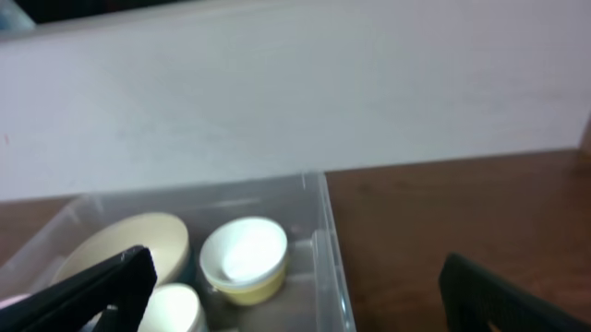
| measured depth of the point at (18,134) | 66.7cm. |
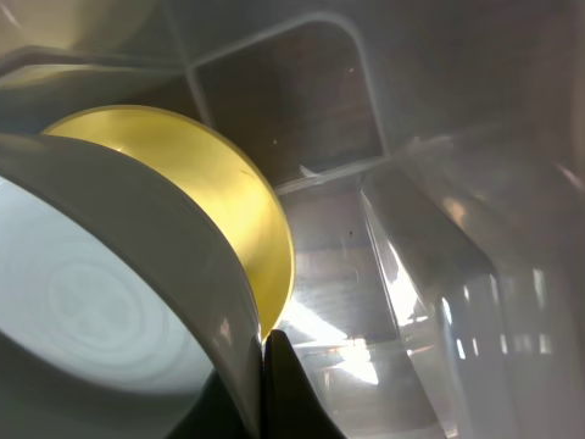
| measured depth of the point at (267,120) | 18.3cm. |
